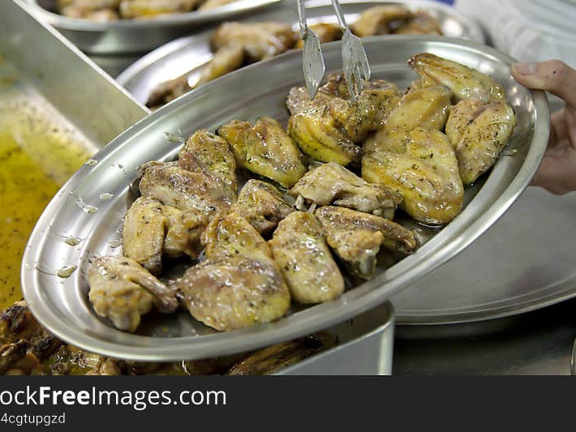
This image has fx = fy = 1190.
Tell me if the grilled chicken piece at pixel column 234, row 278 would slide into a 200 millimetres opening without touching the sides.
yes
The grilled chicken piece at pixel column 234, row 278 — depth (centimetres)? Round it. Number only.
87
